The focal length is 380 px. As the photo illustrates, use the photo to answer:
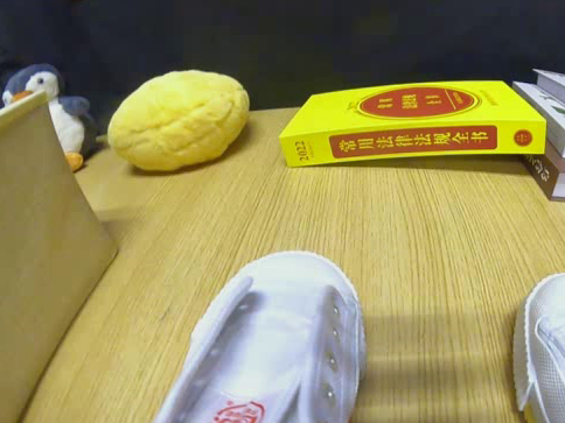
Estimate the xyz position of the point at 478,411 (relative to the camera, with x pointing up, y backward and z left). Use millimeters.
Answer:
(-108, -142, -94)

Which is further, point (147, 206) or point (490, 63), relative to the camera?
point (490, 63)

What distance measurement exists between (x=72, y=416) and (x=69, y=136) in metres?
0.511

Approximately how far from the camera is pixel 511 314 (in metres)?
0.195

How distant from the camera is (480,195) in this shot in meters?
0.326

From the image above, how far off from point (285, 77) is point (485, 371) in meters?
0.639

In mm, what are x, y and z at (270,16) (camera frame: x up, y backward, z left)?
(405, -602, 33)

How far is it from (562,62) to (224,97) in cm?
57.0

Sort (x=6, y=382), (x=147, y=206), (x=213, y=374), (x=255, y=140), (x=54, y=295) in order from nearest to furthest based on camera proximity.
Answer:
1. (x=213, y=374)
2. (x=6, y=382)
3. (x=54, y=295)
4. (x=147, y=206)
5. (x=255, y=140)

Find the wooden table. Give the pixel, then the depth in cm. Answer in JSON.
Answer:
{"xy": [431, 233], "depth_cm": 28.4}

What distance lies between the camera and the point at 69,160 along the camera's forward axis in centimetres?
53.6

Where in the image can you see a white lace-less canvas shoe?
(267, 360)

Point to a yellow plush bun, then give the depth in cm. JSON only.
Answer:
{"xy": [178, 119], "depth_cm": 40.1}

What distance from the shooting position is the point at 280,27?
611mm

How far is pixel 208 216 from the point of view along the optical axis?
359 mm

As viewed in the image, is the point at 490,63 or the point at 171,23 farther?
the point at 171,23

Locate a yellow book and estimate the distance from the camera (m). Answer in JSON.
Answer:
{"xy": [413, 128], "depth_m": 0.351}

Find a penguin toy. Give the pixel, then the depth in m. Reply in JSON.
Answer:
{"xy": [61, 108], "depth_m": 0.532}

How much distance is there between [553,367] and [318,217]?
236 millimetres

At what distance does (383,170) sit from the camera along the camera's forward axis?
388 millimetres

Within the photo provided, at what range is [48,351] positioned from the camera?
22.3cm

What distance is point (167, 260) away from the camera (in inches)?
12.16
